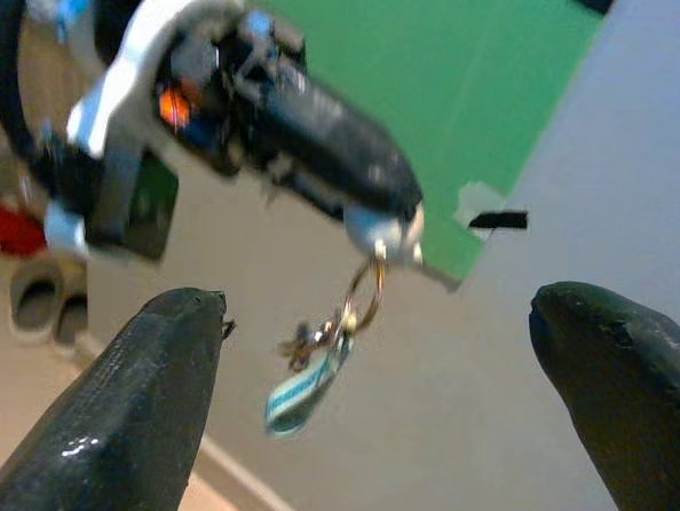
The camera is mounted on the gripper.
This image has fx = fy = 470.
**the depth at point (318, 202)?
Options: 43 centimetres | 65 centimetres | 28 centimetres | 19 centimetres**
19 centimetres

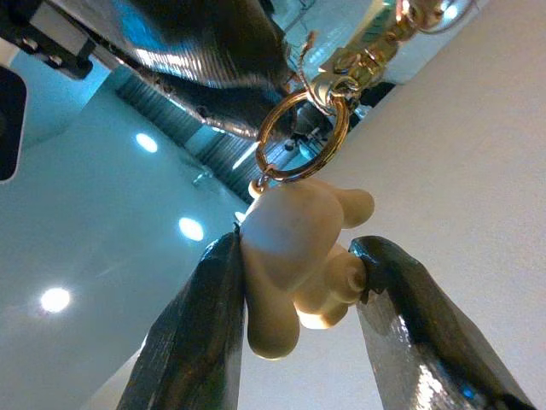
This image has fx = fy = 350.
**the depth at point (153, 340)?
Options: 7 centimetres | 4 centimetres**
7 centimetres

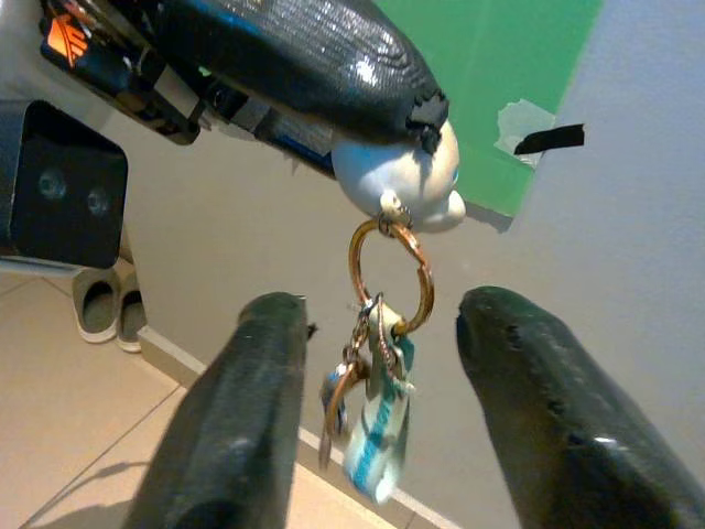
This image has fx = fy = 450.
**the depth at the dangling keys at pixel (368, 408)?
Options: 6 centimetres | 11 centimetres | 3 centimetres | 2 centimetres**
11 centimetres

